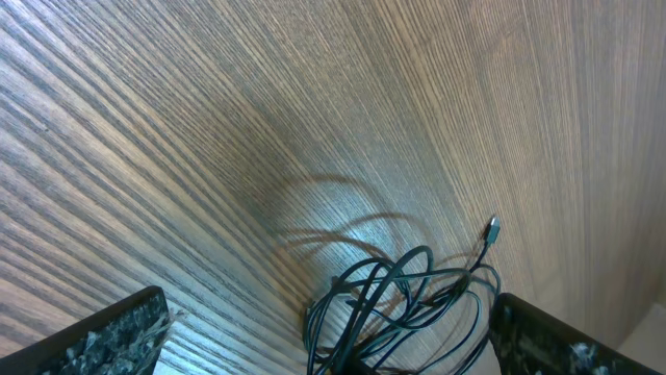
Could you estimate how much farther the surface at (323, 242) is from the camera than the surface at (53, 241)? 0.075 meters.
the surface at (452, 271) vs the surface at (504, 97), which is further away The surface at (452, 271).
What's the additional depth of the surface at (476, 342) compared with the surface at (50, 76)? 0.264 meters.
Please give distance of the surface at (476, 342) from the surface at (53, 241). 0.406 meters.
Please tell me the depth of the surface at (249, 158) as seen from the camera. 0.173 meters.
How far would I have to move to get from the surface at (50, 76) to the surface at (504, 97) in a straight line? 0.267 meters.
